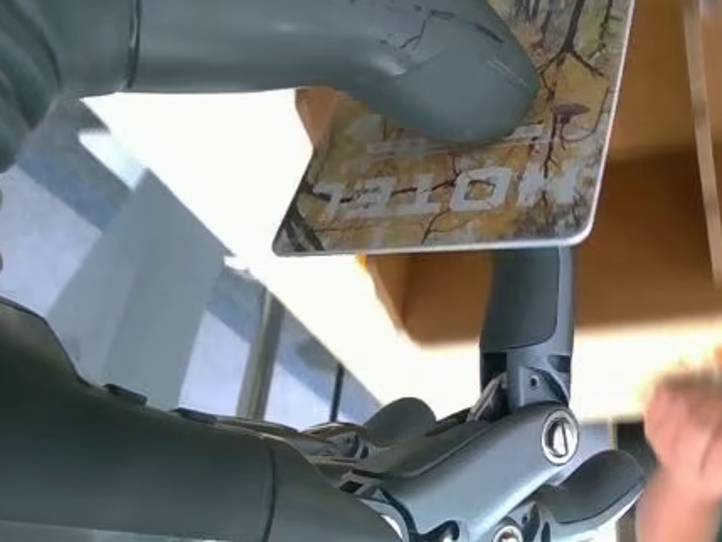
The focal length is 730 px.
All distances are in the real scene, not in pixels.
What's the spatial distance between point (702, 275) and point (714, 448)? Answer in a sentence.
The actual distance between point (702, 275) and point (714, 448) is close to 35.1 cm.
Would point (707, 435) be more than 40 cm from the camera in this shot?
yes
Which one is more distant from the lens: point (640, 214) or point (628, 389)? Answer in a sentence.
Of point (640, 214) and point (628, 389), the more remote from the camera is point (628, 389).
